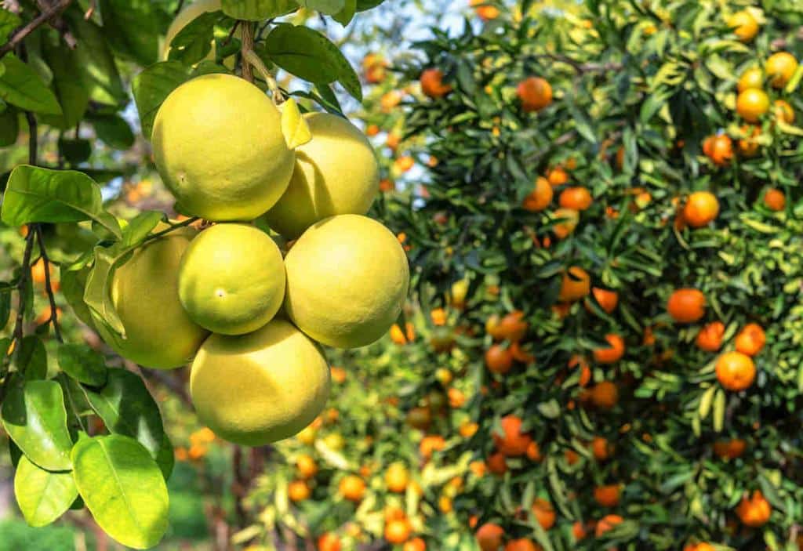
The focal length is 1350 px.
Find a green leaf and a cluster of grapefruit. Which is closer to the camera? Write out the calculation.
Green leaf: at (128, 409), depth: about 121.6 cm
Cluster of grapefruit: at (254, 266), depth: about 106.8 cm
Depths: 106.8 < 121.6
Answer: cluster of grapefruit
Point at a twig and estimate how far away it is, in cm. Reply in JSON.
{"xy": [49, 287], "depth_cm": 131.1}
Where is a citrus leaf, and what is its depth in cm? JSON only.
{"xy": [42, 492], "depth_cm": 115.3}
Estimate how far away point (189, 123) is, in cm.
105.8
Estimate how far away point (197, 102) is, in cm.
105.9
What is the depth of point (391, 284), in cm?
110.7
